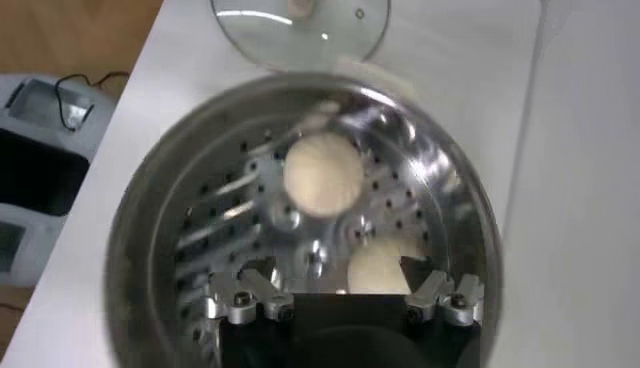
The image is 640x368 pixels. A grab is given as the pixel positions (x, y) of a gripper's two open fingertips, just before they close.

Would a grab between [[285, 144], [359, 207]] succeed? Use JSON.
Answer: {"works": true}

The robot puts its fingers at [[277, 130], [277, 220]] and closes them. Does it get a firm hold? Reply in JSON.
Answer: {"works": false, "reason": "slips"}

